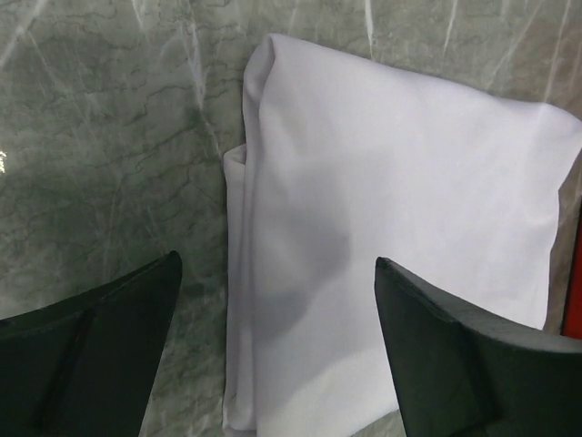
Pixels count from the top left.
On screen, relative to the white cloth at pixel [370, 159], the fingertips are lower.
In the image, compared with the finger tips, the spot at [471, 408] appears lower.
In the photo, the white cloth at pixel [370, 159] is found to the right of the gripper.
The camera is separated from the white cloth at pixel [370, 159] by 0.17 metres.
